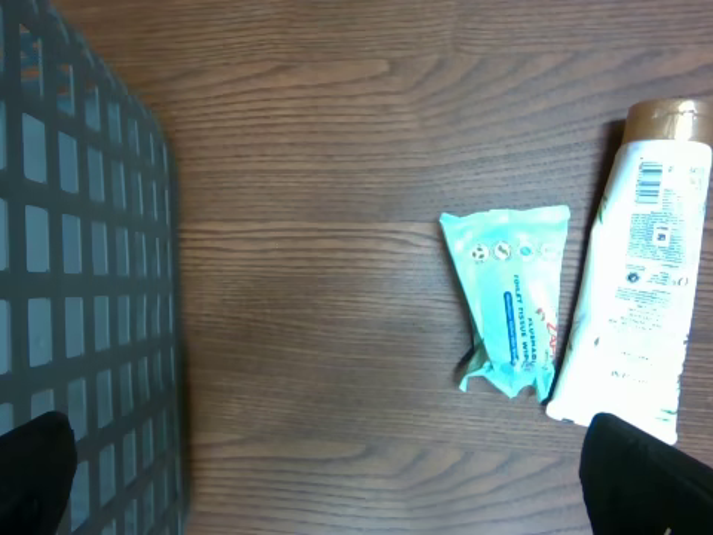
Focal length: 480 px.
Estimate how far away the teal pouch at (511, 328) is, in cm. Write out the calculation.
Real size ≈ 12.2 cm
Endpoints: (503, 209), (516, 394)
Size in the image = √((516 - 503)² + (394 - 209)²) = 185 px
Distance from the camera = focal length × real size / size in the image = 480 × 12.2 / 185 = 31.7 cm
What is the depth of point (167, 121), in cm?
38.4
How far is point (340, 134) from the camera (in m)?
0.363
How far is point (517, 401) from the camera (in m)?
0.339
